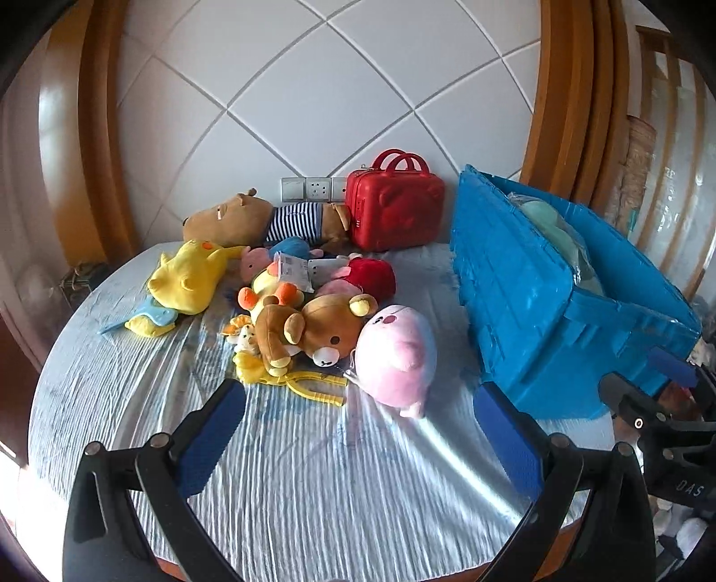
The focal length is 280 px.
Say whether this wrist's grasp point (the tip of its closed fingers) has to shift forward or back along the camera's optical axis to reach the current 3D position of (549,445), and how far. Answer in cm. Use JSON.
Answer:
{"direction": "back", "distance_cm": 6.7}

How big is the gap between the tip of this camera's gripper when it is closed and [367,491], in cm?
29.0

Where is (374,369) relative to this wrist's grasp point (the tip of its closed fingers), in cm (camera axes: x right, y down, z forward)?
(2.2, 5.3, 22.7)

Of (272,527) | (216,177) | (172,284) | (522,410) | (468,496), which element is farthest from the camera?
(216,177)

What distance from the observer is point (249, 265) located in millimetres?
613

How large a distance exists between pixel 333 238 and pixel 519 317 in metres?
0.557

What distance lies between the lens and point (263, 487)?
0.303 metres

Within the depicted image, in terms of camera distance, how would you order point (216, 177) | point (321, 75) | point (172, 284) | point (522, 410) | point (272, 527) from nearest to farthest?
1. point (272, 527)
2. point (522, 410)
3. point (172, 284)
4. point (321, 75)
5. point (216, 177)

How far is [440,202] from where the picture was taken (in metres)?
0.769

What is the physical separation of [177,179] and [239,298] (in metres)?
0.646

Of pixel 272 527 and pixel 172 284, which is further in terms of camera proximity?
pixel 172 284

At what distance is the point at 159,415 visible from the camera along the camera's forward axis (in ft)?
1.161

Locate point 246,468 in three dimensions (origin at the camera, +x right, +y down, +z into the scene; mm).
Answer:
(-159, 238, 321)

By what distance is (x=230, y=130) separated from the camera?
2.238 feet

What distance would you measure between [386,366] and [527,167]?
0.904 m

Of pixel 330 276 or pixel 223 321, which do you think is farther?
pixel 330 276

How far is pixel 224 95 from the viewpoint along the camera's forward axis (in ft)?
1.975

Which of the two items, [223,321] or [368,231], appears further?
[368,231]

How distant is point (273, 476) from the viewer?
319mm

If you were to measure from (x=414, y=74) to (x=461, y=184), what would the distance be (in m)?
0.417

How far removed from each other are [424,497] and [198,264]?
600 mm

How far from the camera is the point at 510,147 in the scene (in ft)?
2.574

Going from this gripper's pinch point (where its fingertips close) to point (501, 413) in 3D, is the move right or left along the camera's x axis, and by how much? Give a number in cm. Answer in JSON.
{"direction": "right", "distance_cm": 5.3}

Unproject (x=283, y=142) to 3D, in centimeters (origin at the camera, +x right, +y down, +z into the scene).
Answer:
(-23.4, -50.5, 74.0)

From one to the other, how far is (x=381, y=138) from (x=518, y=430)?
0.896 m

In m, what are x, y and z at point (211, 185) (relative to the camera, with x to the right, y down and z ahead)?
(-0.498, -0.401, 0.788)

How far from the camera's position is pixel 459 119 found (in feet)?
2.386
